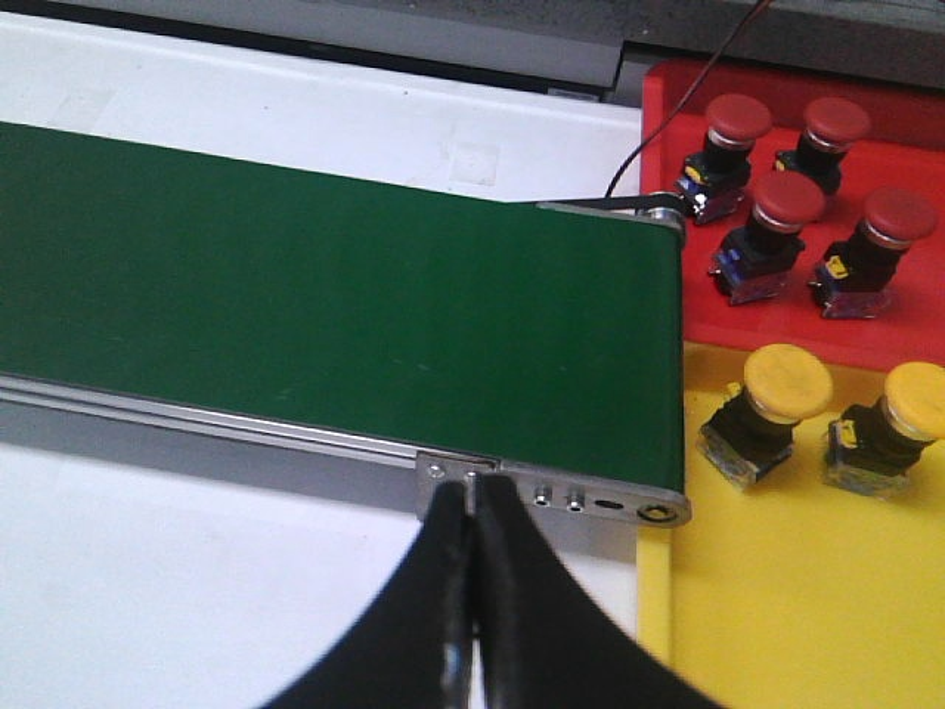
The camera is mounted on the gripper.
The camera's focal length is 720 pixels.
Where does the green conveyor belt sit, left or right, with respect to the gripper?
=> left
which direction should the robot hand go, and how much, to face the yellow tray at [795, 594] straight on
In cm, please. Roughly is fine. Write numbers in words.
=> right by fifteen centimetres; down by sixteen centimetres
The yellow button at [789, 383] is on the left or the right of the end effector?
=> right
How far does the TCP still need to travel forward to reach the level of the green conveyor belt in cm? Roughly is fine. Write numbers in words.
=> twenty-two centimetres
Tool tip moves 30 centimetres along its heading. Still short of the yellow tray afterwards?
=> no
